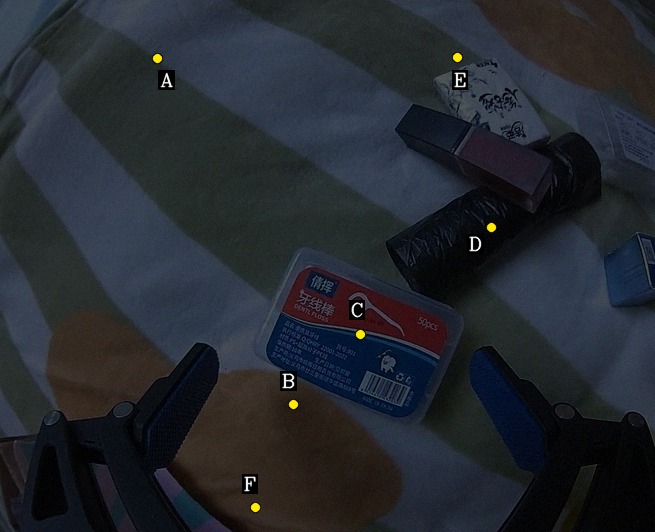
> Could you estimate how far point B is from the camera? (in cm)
roughly 13.2 centimetres
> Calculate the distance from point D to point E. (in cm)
roughly 12.5 centimetres
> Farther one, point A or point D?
point A
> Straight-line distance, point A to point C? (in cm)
roughly 21.9 centimetres
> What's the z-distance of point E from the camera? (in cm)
roughly 14.8 centimetres
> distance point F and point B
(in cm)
roughly 7.2 centimetres
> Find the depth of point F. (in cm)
roughly 12.2 centimetres
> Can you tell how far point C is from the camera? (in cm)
roughly 11.1 centimetres
